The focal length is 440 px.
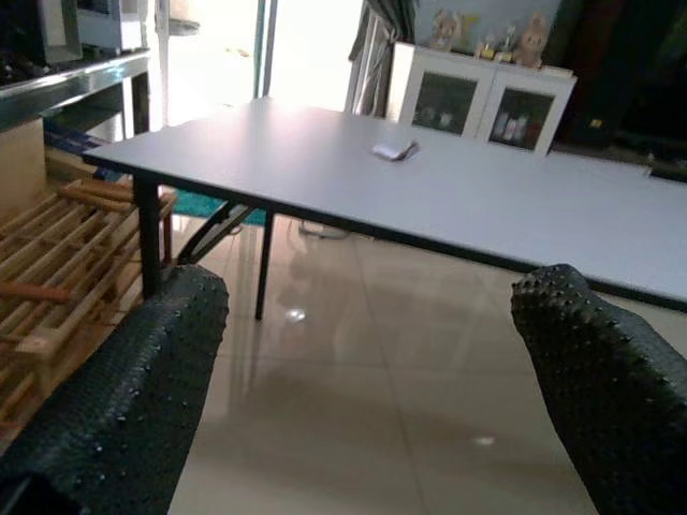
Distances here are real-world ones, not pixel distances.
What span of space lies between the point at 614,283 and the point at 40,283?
918 mm

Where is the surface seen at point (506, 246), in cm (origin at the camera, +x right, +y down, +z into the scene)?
(19.7, -0.8, 53.1)

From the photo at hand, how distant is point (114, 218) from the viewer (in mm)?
941

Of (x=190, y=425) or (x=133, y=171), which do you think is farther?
(x=133, y=171)

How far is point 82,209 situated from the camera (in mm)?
931

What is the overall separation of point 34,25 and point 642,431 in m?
1.217

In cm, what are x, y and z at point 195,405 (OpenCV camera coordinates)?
(-2.7, 2.8, 7.9)

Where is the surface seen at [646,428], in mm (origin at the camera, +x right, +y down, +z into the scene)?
(44, 26, 63)

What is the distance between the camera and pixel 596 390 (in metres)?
0.073

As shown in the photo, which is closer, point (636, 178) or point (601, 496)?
point (601, 496)

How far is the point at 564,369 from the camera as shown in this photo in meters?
0.083

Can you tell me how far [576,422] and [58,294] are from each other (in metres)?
0.758

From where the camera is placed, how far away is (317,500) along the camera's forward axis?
86.7 cm

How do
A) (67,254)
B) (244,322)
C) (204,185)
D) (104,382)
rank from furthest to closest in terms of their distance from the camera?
1. (244,322)
2. (67,254)
3. (204,185)
4. (104,382)

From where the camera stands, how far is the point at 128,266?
0.888 metres

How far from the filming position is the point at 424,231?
0.526m

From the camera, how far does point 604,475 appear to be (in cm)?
7.1

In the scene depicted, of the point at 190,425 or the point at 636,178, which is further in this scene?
the point at 636,178

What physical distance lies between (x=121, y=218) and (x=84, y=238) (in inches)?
3.24

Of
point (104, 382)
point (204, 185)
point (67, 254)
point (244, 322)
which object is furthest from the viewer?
point (244, 322)

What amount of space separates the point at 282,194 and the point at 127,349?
1.629 feet

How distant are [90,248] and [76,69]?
0.503 meters

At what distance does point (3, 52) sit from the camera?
2.980ft
